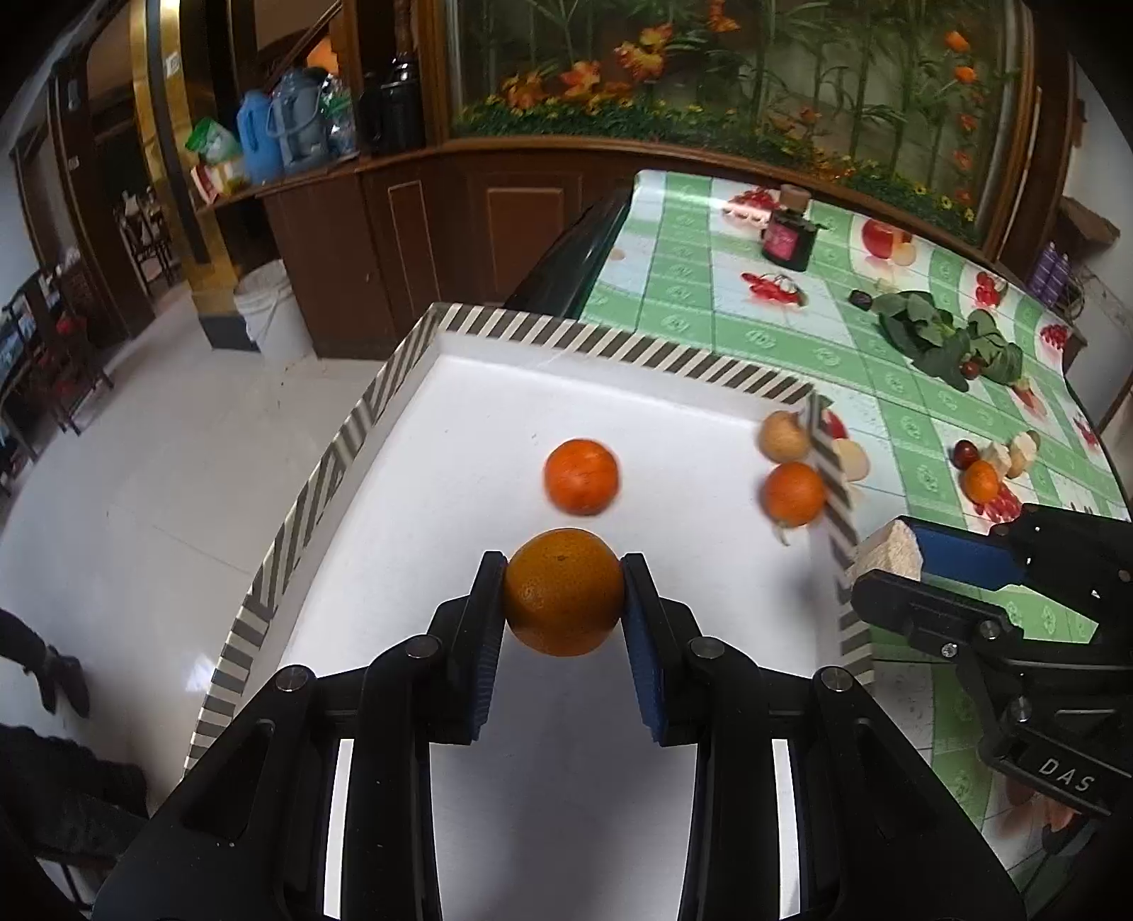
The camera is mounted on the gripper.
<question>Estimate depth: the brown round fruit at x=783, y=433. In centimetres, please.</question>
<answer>20.8 centimetres.</answer>
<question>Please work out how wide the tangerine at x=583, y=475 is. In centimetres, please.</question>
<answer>3.3 centimetres.</answer>
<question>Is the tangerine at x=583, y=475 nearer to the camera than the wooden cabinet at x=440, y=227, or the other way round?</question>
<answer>The tangerine.</answer>
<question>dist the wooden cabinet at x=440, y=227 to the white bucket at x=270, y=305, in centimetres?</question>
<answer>73.0 centimetres.</answer>
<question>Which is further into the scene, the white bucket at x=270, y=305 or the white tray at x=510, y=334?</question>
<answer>The white bucket.</answer>
